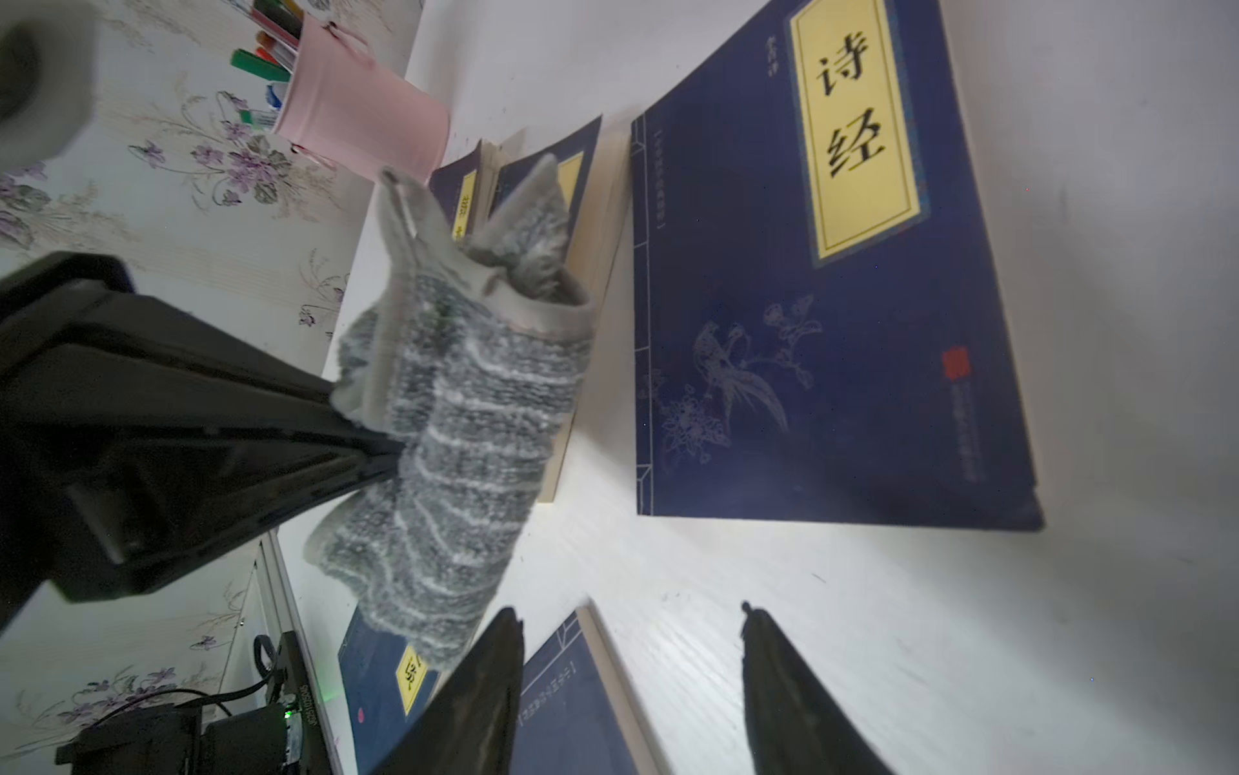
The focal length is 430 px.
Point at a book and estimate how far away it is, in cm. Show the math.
Location: (805, 336)
Opposite edges: (633, 272), (993, 264)
Apparent size = √((993 - 633)² + (272 - 264)²) = 360 px
Actual size ≈ 13.1 cm
Distance from the camera = focal length · actual size / apparent size = 430 · 13.1 / 360 = 15.6 cm
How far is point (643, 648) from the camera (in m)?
0.182
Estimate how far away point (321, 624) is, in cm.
42.3
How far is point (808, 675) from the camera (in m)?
0.072
